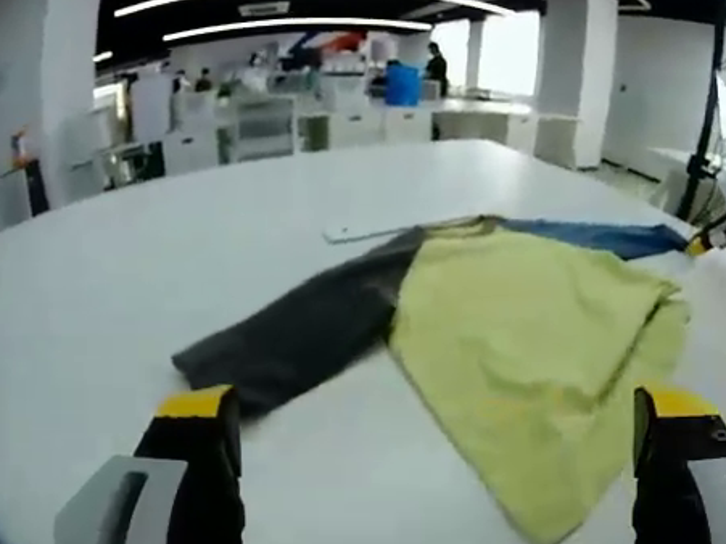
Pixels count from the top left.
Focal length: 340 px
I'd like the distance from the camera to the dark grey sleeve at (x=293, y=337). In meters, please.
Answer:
0.32 m
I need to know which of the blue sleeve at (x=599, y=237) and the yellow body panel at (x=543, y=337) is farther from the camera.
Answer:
The blue sleeve
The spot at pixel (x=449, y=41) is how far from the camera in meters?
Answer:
5.49 m
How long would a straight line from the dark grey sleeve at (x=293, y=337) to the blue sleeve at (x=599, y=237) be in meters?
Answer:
0.48 m
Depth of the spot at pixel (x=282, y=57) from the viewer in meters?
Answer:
5.59 m
